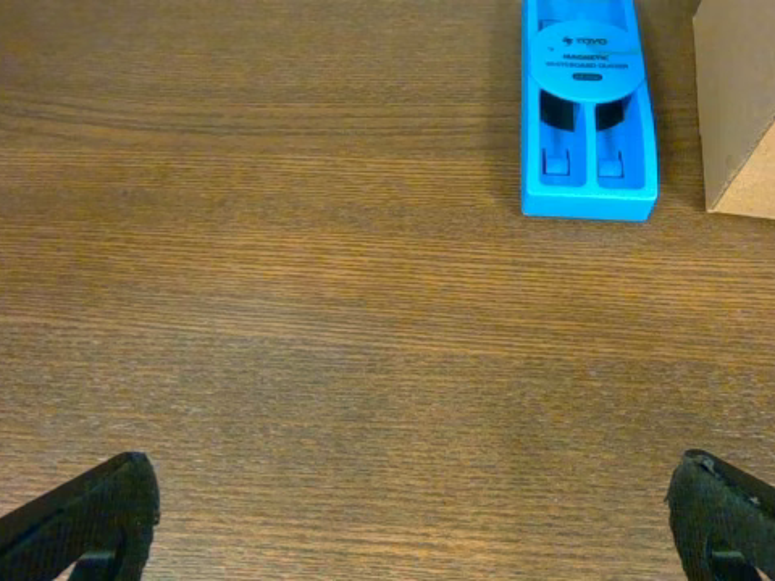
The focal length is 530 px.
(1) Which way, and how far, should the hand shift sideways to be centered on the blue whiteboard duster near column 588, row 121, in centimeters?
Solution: Right 7.2 cm.
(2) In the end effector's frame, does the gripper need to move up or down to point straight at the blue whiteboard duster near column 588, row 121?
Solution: Up.
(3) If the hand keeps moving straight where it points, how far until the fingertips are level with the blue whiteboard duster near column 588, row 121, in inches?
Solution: 6.3 in.
